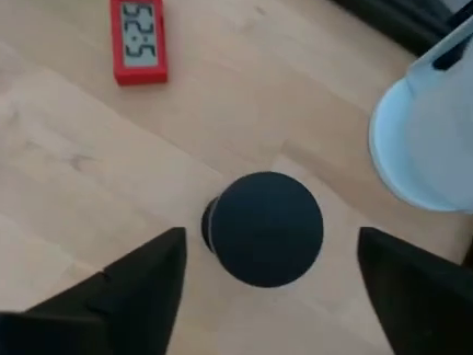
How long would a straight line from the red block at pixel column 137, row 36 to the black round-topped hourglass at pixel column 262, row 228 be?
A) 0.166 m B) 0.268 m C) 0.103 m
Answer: A) 0.166 m
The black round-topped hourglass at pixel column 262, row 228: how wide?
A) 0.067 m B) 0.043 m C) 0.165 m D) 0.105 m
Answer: B) 0.043 m
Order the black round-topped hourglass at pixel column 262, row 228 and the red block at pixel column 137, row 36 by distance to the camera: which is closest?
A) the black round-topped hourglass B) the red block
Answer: A) the black round-topped hourglass
